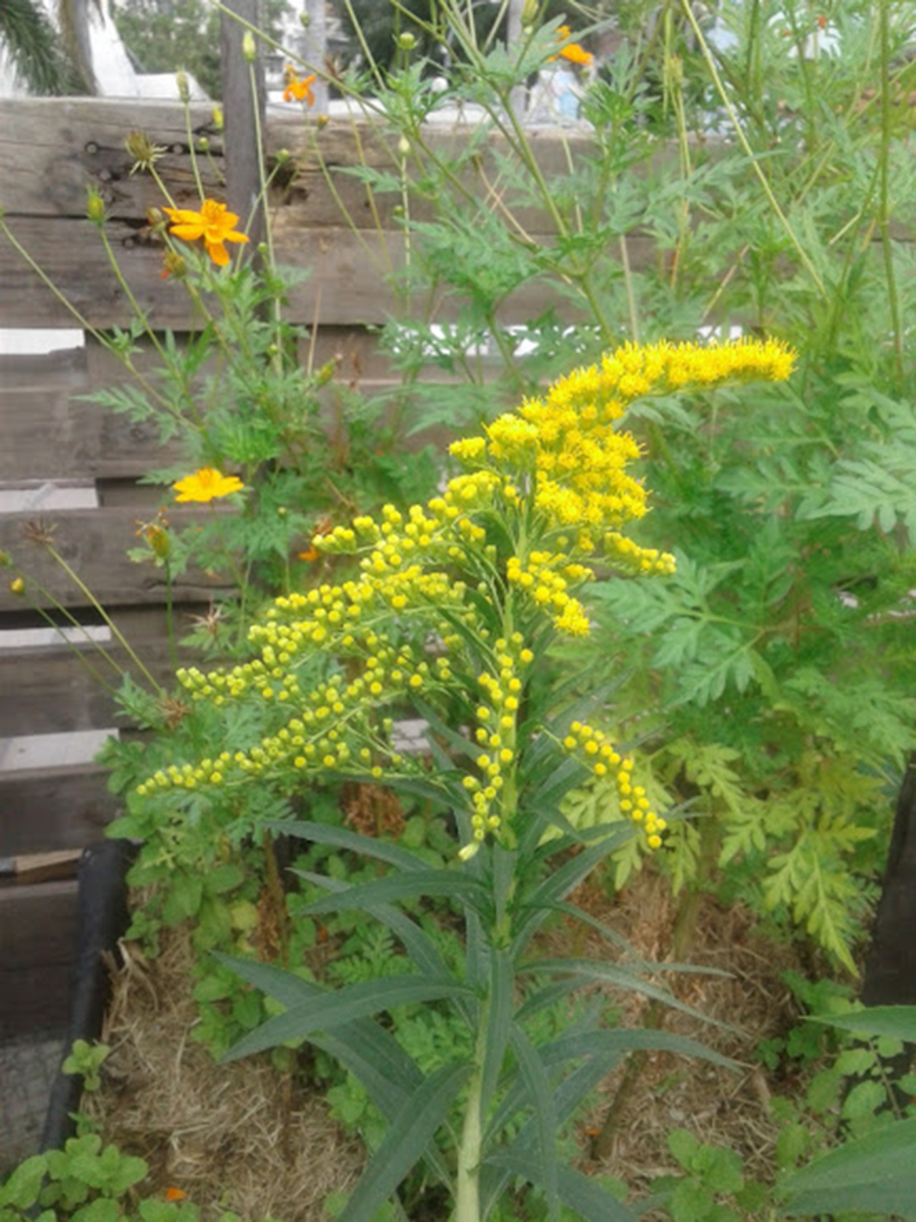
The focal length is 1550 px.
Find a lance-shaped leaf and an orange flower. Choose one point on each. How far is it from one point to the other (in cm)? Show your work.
Lance-shaped leaf: at (345, 1009), depth ≈ 68.1 cm
Orange flower: at (207, 228), depth ≈ 95.2 cm
Gap across the image ≈ 42.2 cm
Depth gap = 95.2 − 68.1 = 27.1 cm
Straight-line distance = √(gap across the image² + depth gap²) = √(42.2² + 27.1²) = 50.2 cm
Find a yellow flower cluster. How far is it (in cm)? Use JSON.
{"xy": [463, 597], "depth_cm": 71.9}
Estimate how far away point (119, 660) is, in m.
1.270
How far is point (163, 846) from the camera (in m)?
1.057
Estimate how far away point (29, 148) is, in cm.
110.2
